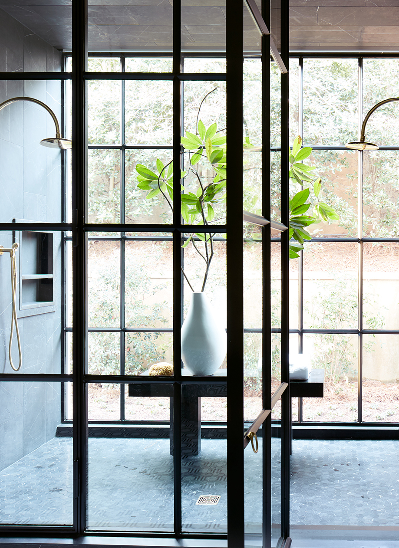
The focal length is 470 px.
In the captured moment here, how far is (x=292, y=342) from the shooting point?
341 centimetres

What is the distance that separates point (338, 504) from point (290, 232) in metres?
1.43

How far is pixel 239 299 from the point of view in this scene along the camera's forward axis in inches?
41.9

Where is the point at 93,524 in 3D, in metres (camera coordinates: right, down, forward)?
(-0.47, 1.11, 2.07)

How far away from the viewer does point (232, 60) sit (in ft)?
3.42

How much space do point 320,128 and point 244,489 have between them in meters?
2.88

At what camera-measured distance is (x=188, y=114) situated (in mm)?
2445

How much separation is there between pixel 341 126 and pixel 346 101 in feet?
0.58

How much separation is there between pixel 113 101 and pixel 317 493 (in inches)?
85.8

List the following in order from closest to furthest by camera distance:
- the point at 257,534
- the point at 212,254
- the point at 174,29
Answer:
the point at 257,534, the point at 174,29, the point at 212,254

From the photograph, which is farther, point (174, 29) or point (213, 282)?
point (213, 282)

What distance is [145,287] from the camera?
2269 mm

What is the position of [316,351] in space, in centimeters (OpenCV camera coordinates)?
(87, 58, 352)

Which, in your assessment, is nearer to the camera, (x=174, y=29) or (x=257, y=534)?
(x=257, y=534)

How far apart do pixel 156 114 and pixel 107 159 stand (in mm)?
295

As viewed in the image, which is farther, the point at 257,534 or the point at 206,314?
the point at 206,314

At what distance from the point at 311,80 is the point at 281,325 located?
7.72ft

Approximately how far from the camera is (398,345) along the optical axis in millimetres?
3515

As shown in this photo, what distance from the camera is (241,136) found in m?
1.05

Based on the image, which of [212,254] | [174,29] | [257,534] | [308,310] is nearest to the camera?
[257,534]

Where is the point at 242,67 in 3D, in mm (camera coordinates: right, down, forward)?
(96, -463, 1056)

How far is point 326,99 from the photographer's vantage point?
339 cm

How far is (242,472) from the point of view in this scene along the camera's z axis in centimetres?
107
